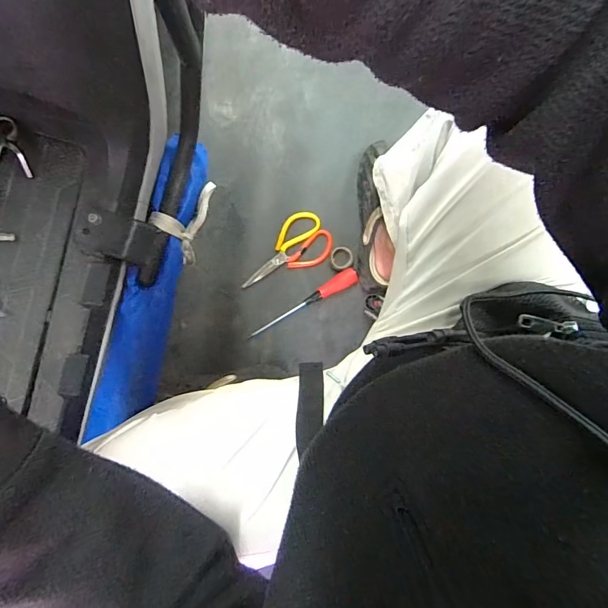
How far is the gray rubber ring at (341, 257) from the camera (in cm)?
85.3
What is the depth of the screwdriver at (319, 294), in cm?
84.8
